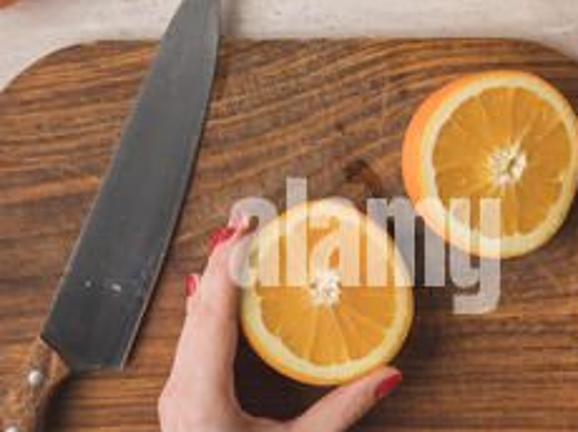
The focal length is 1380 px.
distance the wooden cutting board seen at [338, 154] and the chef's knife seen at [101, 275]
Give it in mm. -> Roughly 125 mm.
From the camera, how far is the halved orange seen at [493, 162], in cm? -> Roughly 61.1 cm.
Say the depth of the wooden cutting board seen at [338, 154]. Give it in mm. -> Roughly 656 mm.
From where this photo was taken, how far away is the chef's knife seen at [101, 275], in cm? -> Roughly 64.1 cm.
